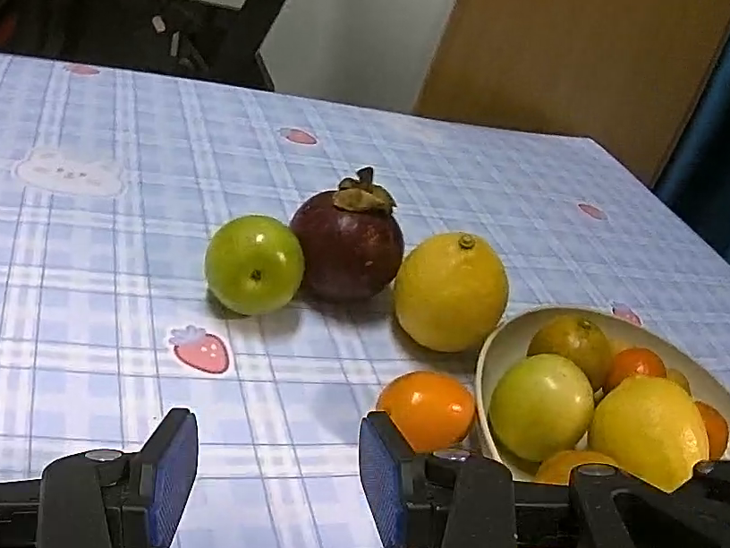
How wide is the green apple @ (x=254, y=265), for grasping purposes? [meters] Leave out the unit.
0.042

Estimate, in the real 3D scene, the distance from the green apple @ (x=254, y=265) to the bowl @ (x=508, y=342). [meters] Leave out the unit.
0.124

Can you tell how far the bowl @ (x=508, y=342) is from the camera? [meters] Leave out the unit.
0.297

